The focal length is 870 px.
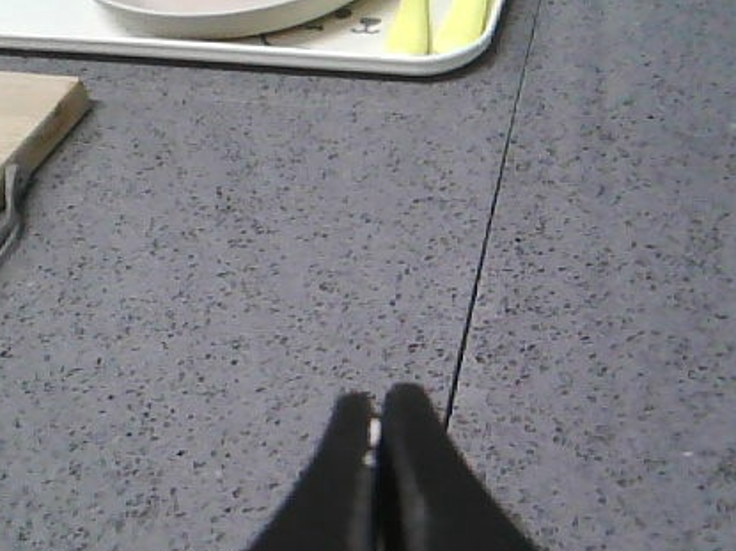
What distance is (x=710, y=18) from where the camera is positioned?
1.450ft

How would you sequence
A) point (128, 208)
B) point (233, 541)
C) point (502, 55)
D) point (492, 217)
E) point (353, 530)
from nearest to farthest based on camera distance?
1. point (353, 530)
2. point (233, 541)
3. point (492, 217)
4. point (128, 208)
5. point (502, 55)

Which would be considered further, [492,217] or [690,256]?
[492,217]

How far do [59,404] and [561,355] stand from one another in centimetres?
17.3

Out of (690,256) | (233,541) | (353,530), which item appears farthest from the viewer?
(690,256)

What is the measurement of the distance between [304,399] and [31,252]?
0.145 metres

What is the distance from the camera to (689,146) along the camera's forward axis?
371 mm

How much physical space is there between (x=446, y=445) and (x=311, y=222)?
269 mm

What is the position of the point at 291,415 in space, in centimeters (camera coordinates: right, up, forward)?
(-2.5, -4.6, 29.4)

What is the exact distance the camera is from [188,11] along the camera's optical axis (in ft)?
1.619

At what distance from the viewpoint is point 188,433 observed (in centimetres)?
29.3

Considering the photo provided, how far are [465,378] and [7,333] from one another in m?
0.172

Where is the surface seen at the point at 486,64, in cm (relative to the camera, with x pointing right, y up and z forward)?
(6.0, 10.6, 43.3)

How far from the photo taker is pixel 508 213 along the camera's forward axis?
0.353m

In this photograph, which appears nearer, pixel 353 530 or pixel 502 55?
pixel 353 530

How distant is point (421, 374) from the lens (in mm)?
300

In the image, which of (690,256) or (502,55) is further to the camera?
(502,55)

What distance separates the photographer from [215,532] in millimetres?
267

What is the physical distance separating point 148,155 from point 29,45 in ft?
0.432

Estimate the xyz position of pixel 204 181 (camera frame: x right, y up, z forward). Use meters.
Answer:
(-0.073, 0.042, 0.388)

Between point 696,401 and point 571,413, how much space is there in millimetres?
39

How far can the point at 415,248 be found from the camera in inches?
13.54

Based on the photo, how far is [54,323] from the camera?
0.335 metres
